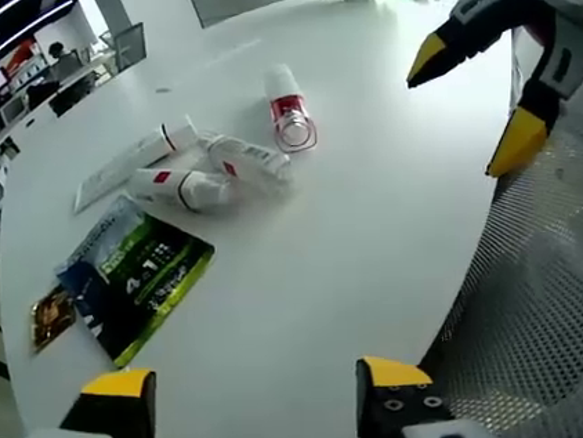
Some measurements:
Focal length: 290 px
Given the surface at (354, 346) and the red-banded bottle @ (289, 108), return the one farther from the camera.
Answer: red-banded bottle @ (289, 108)
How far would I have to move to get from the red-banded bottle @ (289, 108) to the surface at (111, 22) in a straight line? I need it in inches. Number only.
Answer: 125.0
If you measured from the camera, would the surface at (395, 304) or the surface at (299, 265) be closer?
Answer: surface at (395, 304)
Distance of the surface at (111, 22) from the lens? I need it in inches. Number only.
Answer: 81.0
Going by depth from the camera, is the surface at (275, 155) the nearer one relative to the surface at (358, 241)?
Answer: No.
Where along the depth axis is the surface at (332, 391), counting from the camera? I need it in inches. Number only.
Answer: 5.4
